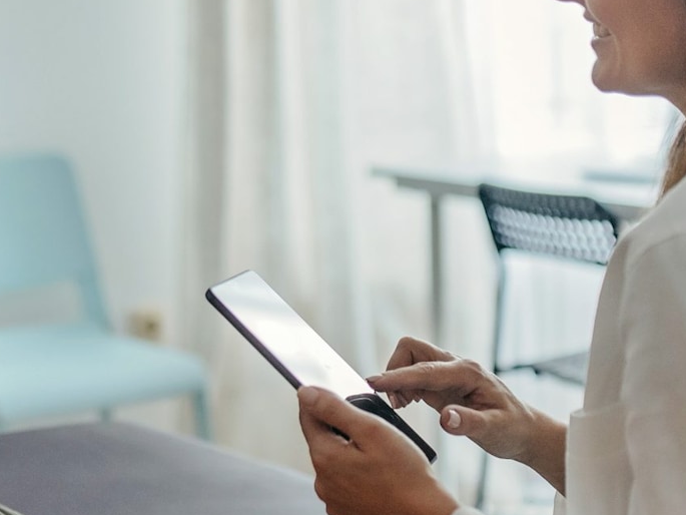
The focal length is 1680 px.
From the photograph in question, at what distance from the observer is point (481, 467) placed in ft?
11.2

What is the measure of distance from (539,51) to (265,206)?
696 mm

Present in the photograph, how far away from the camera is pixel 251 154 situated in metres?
3.79

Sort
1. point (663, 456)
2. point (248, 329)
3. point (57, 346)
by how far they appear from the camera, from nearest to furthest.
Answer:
1. point (663, 456)
2. point (248, 329)
3. point (57, 346)

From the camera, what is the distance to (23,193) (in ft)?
12.0

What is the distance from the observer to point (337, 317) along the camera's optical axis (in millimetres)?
3680

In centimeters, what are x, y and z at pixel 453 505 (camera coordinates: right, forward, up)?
(7, 104, -15)

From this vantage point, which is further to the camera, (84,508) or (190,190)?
(190,190)

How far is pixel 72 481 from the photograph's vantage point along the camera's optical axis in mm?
1851

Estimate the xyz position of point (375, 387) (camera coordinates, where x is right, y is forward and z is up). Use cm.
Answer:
(2, 133, -10)

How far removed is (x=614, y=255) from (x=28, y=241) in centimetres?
280

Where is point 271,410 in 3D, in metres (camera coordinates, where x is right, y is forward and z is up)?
(-0.16, 3.84, -0.35)

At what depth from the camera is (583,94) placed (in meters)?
3.39

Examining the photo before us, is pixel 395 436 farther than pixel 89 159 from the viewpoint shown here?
No

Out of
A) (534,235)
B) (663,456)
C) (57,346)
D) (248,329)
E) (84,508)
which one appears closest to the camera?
(663,456)

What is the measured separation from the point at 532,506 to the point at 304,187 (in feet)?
2.76

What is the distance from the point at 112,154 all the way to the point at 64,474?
7.05 ft

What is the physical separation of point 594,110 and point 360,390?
7.20 feet

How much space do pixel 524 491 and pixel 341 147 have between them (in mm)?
808

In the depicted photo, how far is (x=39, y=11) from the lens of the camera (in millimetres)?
3789

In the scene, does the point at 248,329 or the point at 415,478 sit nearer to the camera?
the point at 415,478

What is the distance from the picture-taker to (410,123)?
11.8 ft

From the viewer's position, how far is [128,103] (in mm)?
3968
